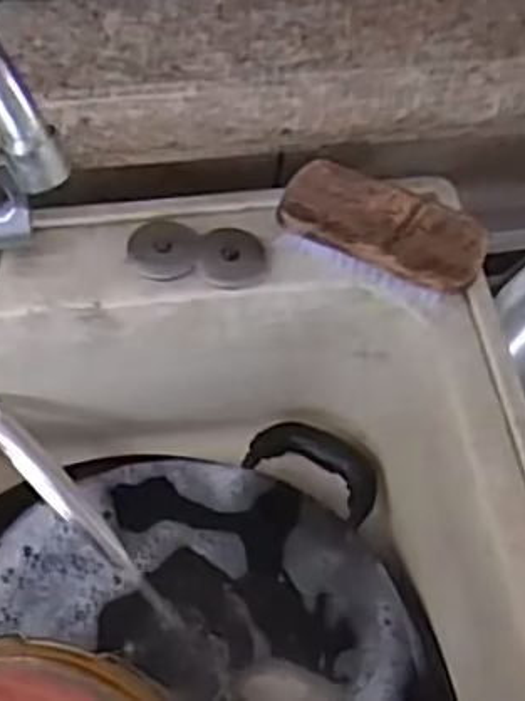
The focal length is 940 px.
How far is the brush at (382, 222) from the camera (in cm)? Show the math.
Edges: (291, 177), (478, 277)
Physical span across the view ≈ 13.7 cm
Span in pixels = √((478 - 291)² + (277 - 177)²) = 212 px
Distance = focal length × physical span / span in pixels = 940 × 13.7 / 212 = 60.7 cm
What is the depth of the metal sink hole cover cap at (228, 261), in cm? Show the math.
Edges: (198, 258), (267, 258)
Physical span across the view ≈ 4.6 cm
Span in pixels = 267 - 198 = 69 px
Distance = focal length × physical span / span in pixels = 940 × 4.6 / 69 = 62.7 cm
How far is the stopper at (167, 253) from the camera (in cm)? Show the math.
Edges: (126, 249), (198, 249)
Physical span across the view ≈ 4.7 cm
Span in pixels = 198 - 126 = 72 px
Distance = focal length × physical span / span in pixels = 940 × 4.7 / 72 = 61.4 cm
